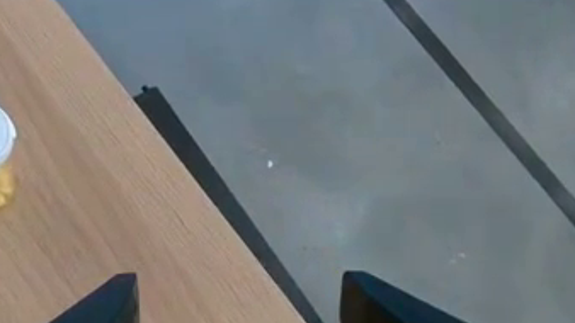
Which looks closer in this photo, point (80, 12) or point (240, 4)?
point (80, 12)

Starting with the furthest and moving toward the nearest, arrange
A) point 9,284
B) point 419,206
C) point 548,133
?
point 548,133 → point 419,206 → point 9,284

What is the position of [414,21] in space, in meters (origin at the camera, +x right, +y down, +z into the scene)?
(0.377, -0.428, 1.811)

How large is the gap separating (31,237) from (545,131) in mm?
1881

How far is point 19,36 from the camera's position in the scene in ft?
0.818

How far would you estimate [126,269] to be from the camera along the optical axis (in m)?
0.232

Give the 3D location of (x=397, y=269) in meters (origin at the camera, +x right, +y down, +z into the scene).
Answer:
(0.274, 0.279, 1.461)

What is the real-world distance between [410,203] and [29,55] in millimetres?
1392

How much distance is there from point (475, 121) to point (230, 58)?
77.2 cm

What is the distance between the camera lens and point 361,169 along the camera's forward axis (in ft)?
5.022

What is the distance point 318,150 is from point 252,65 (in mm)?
290

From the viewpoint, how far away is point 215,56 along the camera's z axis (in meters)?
1.472

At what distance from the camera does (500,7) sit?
1997 mm

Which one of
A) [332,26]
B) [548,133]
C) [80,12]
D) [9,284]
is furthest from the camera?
[548,133]

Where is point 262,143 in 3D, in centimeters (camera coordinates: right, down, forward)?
(-6.8, -4.5, 143.5)

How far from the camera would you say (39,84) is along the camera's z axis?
0.245 metres

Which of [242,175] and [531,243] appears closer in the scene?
[242,175]

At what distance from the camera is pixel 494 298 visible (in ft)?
5.103

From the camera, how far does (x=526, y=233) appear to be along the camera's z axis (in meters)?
1.687

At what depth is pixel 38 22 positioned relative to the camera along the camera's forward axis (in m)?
0.256

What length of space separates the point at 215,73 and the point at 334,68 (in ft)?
1.174

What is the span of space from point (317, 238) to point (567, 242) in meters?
0.810
